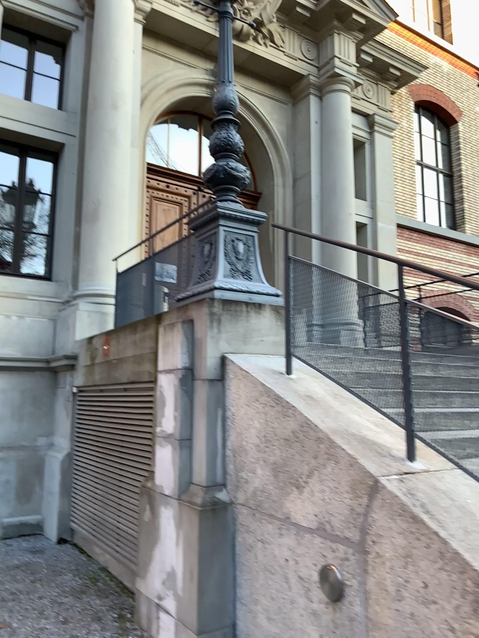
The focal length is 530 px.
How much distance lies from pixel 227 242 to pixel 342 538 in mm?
2271

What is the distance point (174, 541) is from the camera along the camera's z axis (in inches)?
132

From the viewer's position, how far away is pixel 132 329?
174 inches

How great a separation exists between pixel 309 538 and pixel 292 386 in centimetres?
85

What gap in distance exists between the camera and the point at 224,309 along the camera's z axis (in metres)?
3.71

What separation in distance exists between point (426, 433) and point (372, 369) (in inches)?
19.5

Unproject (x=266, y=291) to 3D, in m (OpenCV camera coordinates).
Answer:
(0.20, -0.15, 3.81)

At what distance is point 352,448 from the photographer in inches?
101

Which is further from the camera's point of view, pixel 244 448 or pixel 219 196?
pixel 219 196

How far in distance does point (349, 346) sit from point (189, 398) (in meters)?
1.17

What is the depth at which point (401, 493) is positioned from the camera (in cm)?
221

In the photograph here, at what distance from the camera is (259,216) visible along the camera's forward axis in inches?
163

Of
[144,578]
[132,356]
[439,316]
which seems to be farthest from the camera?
[132,356]

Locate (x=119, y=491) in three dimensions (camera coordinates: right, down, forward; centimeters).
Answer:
(-103, 155, 459)

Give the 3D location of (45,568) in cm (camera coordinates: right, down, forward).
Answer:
(-171, 227, 468)

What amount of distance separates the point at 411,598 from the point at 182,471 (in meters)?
1.76

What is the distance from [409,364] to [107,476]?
3293mm

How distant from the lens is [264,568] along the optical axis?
3043mm

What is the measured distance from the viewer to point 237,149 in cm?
425

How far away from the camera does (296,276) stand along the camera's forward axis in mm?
3434

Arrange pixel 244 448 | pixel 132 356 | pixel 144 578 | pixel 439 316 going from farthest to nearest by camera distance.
pixel 132 356
pixel 144 578
pixel 244 448
pixel 439 316

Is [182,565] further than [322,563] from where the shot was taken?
Yes
